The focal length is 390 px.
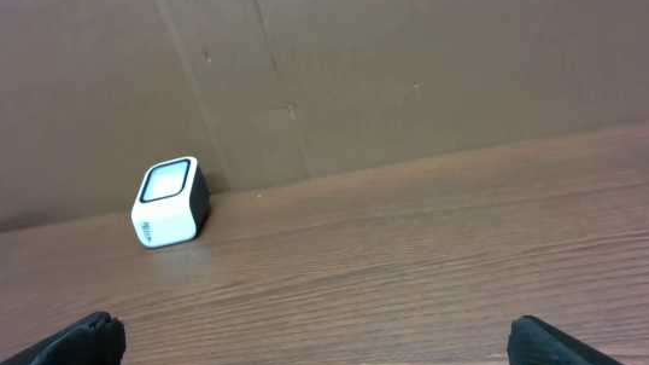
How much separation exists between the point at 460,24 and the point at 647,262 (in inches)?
14.02

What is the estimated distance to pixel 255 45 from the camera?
0.580 meters

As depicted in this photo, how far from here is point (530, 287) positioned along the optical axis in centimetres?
32.6

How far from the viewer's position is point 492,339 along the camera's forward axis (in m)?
0.291

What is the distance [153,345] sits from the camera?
0.382 m

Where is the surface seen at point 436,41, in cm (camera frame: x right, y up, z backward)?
(15.3, 19.3, -54.0)

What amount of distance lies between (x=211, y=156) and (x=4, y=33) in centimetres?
38.6

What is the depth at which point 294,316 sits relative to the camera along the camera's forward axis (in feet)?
1.208

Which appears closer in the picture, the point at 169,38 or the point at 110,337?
the point at 110,337

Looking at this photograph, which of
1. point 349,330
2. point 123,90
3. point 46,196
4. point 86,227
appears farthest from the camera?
point 46,196

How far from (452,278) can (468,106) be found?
0.998 feet

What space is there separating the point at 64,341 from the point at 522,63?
0.593m

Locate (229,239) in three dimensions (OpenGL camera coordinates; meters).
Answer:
(-0.130, -0.079, -0.534)

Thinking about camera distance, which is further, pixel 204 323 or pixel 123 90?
pixel 123 90

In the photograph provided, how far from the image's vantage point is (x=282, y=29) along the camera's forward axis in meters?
0.564

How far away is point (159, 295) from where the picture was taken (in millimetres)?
456

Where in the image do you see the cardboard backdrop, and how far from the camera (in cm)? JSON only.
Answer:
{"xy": [424, 59], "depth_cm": 55.2}

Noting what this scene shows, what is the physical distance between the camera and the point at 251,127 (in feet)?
2.100
